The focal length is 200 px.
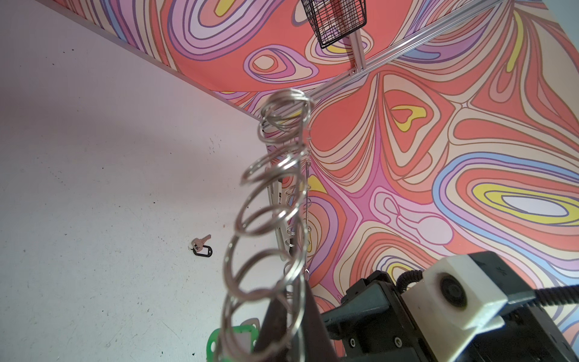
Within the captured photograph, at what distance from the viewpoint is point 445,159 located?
640 millimetres

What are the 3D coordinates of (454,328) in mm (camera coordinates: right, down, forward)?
(114, 98, 141)

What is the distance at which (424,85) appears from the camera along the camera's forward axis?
0.687m

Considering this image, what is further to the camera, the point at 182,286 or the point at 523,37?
the point at 523,37

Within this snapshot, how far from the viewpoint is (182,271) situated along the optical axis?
39.4 cm

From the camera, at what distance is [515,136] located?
56.9cm

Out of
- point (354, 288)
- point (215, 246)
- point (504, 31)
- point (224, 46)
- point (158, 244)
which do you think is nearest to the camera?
point (354, 288)

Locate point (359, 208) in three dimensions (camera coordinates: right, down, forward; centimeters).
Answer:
(24.9, 10.7, 74.7)

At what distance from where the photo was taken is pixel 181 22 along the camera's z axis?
0.462 m

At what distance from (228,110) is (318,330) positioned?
28.19 inches

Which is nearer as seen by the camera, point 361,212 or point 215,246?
point 215,246

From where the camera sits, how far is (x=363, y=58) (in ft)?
2.295

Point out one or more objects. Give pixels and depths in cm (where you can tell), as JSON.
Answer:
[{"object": "green-tagged key", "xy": [243, 340]}, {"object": "black-tagged key", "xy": [202, 247], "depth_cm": 44.3}]

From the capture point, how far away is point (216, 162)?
56.8 cm

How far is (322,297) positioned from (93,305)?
2.309ft

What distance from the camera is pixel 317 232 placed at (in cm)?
81.5

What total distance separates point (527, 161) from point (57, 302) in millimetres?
1001

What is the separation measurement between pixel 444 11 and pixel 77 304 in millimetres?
1084
